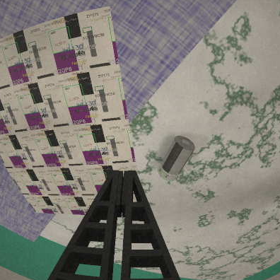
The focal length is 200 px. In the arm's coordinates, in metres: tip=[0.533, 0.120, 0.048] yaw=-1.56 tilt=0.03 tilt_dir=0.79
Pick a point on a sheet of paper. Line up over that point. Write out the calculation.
Sheet of paper: at (55, 108)
Spot straight below the gripper: (132, 105)
Offset right in the picture ~ -0.089 m
Offset up in the picture ~ -0.001 m
Picture right, in the arm's axes = (cos(yaw), sin(yaw)) = (cos(-1.56), sin(-1.56)) = (0.011, -1.000)
Picture up, in the arm's axes = (-sin(yaw), cos(yaw)) = (1.000, 0.011)
Move = offset right * picture right + offset up * picture up = -0.089 * (0.011, -1.000) + (-0.001) * (1.000, 0.011) = (-0.002, 0.089) m
Target = tip + move = (0.533, 0.120) + (-0.002, 0.089) = (0.531, 0.209) m
Length of the move = sqrt((-0.002)**2 + 0.089**2) = 0.089 m
Lined up before moving (within 0.02 m)? 0.089 >= 0.02, so no
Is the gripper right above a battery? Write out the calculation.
Battery: at (176, 158)
Spot straight below the gripper: (132, 105)
Offset right in the picture ~ 0.048 m
Offset up in the picture ~ -0.051 m
Picture right, in the arm's axes = (cos(yaw), sin(yaw)) = (cos(-1.56), sin(-1.56)) = (0.011, -1.000)
Picture up, in the arm's axes = (-sin(yaw), cos(yaw)) = (1.000, 0.011)
Move = offset right * picture right + offset up * picture up = 0.048 * (0.011, -1.000) + (-0.051) * (1.000, 0.011) = (-0.050, -0.049) m
Target = tip + move = (0.533, 0.120) + (-0.050, -0.049) = (0.483, 0.071) m
Length of the move = sqrt((-0.050)**2 + (-0.049)**2) = 0.070 m
Lined up (within 0.02 m)? 0.070 >= 0.02, so no
